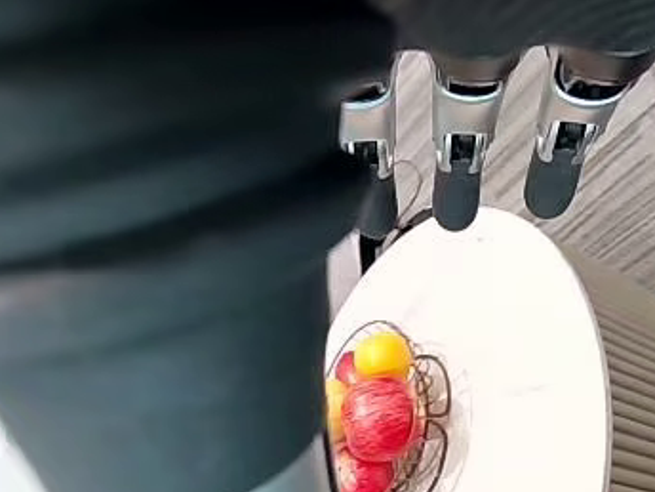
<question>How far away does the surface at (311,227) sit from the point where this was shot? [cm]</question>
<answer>Approx. 6.1 cm.</answer>
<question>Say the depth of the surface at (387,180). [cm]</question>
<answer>Approx. 15.7 cm.</answer>
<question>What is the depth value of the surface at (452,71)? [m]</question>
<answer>Approx. 0.121 m.</answer>
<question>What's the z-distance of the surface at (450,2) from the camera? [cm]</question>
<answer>Approx. 6.8 cm.</answer>
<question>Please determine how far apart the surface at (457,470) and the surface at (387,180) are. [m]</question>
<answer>Approx. 0.509 m.</answer>
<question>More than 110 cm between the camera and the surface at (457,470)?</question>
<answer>No.</answer>
